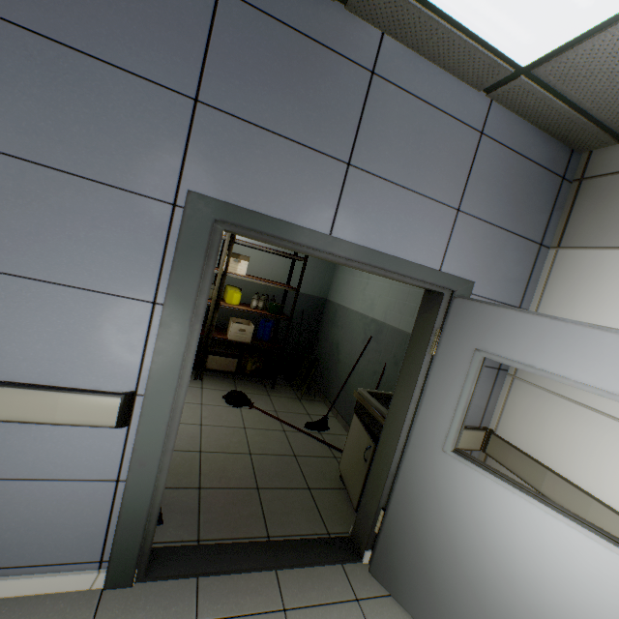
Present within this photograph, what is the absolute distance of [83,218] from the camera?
1.39 meters

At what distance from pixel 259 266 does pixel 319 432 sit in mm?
2894

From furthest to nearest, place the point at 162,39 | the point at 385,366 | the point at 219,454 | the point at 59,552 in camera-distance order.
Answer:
the point at 385,366 > the point at 219,454 > the point at 59,552 > the point at 162,39

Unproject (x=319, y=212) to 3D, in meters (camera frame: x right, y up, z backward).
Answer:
(0.06, 0.54, -1.72)

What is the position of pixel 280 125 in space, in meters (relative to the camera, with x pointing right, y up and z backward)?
(-0.15, 0.94, -1.57)

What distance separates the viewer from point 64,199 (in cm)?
135

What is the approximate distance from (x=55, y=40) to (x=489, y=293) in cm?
270

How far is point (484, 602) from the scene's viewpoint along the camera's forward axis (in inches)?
67.1

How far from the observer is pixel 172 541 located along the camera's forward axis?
6.81 ft

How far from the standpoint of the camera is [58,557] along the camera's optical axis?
5.33ft

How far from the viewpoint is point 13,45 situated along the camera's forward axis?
121cm

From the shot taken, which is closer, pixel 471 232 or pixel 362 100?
pixel 362 100

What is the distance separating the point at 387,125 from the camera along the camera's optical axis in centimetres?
175

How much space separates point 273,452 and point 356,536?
4.08 feet

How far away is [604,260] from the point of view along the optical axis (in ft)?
6.53

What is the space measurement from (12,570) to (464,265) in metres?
3.07

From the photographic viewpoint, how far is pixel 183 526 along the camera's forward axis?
7.23ft

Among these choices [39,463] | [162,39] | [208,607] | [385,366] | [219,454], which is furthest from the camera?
[385,366]

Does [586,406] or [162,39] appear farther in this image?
[586,406]

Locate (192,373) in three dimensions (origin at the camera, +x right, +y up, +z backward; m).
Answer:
(-1.83, -1.01, -4.86)

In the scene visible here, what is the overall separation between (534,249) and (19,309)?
311 centimetres

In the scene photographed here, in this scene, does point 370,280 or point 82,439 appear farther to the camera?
point 370,280

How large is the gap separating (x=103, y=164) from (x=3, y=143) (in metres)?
0.35
